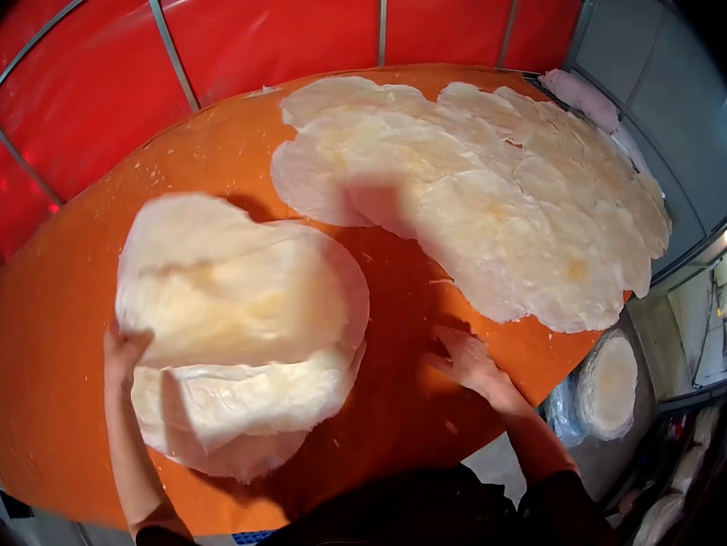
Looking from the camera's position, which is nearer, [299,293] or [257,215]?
[299,293]

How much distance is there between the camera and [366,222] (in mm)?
590

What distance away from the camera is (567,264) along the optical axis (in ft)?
1.919

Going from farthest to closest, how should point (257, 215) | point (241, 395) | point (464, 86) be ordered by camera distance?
point (464, 86) → point (257, 215) → point (241, 395)

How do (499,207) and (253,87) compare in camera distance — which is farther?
(253,87)

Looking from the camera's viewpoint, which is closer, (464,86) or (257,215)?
(257,215)

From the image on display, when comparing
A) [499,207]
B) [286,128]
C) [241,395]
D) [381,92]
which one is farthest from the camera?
[381,92]

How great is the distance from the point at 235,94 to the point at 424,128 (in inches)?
28.16

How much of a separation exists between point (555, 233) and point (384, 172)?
19.25 inches

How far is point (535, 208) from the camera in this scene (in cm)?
64.8

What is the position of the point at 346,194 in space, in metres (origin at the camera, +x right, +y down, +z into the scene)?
(-0.037, -0.177, 0.615)

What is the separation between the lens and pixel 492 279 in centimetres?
55.4

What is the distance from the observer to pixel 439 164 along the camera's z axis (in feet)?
2.186

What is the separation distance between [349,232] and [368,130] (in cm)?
33.0

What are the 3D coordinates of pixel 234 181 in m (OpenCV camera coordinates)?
(-0.321, -0.230, 0.618)

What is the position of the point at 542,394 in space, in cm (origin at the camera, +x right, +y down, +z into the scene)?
(37.9, 25.0, 45.5)

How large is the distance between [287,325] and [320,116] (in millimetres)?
629

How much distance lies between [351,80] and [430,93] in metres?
0.308

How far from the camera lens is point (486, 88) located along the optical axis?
99.1 centimetres

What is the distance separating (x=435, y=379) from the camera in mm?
456

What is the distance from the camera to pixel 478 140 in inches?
28.99

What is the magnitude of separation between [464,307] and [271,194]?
488 millimetres

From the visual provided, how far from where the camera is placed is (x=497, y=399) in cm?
33.1
